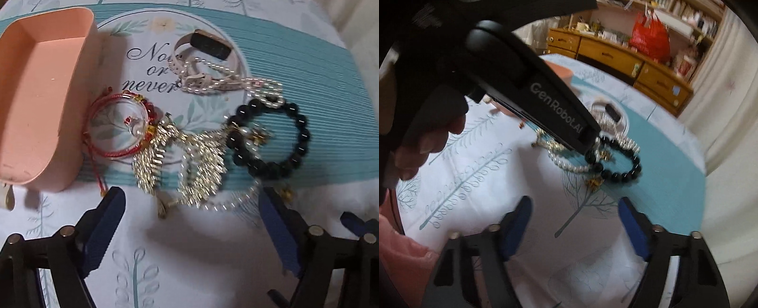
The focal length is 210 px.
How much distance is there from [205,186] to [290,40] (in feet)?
0.78

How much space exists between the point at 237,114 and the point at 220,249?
119 millimetres

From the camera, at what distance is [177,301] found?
142 millimetres

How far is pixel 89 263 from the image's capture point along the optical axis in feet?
0.22

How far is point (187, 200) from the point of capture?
0.543 feet

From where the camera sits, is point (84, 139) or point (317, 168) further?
point (317, 168)

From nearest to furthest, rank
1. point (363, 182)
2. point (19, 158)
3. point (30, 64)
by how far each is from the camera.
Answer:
point (19, 158) < point (30, 64) < point (363, 182)

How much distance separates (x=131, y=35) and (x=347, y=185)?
31.0cm

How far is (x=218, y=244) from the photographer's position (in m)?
0.16

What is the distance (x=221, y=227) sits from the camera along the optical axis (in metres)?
0.16

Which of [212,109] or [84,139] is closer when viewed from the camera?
[84,139]

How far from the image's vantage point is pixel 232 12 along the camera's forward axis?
235 mm

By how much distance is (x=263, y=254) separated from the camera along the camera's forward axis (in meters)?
0.16

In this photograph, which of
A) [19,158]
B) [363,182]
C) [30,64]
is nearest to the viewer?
[19,158]

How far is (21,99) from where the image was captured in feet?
0.53

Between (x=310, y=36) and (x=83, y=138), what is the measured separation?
1.135 ft

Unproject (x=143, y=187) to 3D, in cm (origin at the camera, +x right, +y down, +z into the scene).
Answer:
(-3.7, 2.7, 16.3)

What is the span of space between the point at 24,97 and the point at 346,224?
32.3cm

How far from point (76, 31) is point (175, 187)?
20.0cm

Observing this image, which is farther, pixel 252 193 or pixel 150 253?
pixel 252 193

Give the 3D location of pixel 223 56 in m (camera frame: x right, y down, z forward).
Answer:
(0.036, -0.103, 0.199)

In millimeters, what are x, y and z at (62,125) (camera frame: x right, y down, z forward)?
(-87, -17, 121)

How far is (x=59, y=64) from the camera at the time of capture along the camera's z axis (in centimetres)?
17.7
